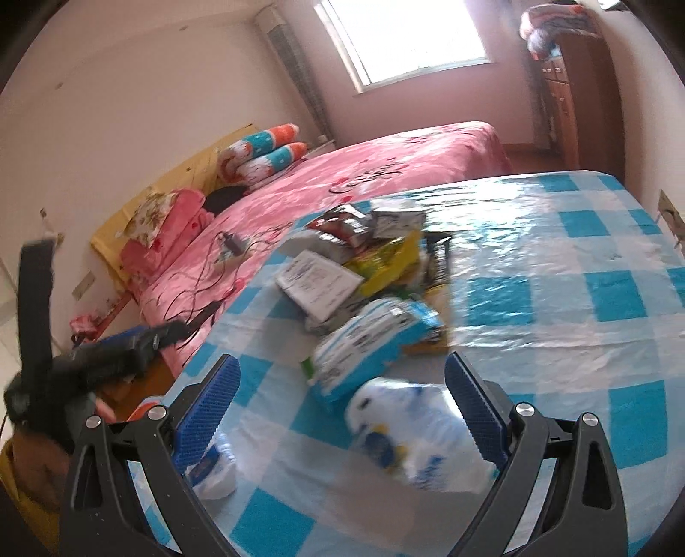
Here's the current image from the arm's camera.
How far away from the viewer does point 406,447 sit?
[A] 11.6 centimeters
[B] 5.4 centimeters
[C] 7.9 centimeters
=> A
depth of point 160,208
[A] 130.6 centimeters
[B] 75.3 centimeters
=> A
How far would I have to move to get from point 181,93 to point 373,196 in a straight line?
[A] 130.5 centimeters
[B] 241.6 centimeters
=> B
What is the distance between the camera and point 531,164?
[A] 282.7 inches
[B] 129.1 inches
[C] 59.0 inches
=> C
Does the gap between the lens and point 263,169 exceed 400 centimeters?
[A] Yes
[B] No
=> B
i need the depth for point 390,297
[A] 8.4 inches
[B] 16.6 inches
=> A
